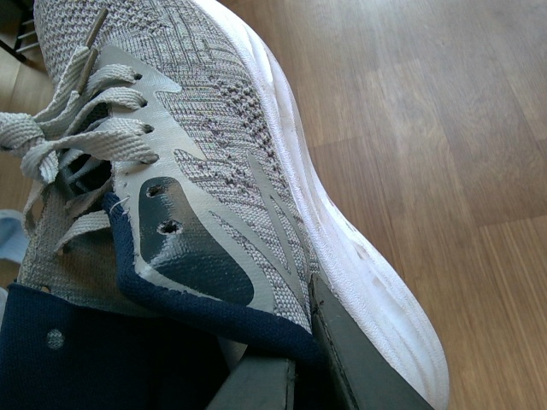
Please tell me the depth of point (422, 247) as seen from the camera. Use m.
0.505m

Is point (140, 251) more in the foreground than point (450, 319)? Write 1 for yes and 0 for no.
1

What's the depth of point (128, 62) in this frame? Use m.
0.119m

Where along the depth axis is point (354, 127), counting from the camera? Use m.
0.590m

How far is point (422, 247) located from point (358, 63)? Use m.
0.363m

